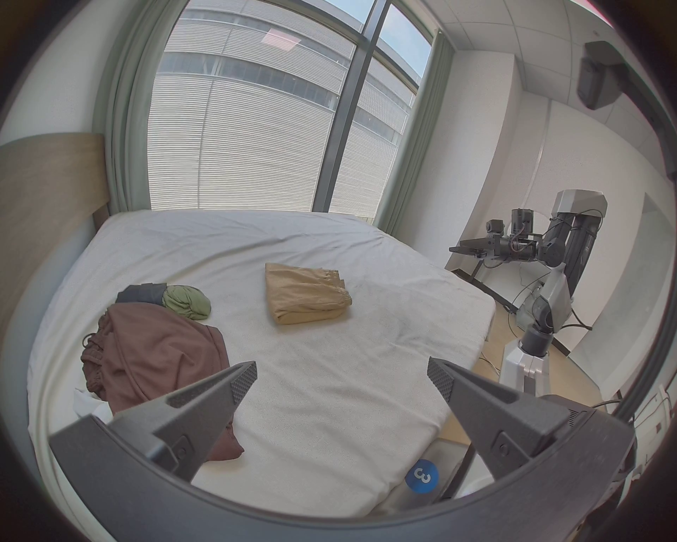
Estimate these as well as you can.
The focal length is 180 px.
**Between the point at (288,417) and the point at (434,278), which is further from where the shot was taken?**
point at (434,278)

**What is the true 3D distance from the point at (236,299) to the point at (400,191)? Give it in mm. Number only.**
1995

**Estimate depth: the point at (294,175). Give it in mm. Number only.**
1394

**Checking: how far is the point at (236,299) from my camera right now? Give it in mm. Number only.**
461

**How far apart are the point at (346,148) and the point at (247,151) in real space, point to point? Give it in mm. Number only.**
841

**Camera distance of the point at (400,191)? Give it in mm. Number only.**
1903

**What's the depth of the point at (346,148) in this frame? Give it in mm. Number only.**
1431

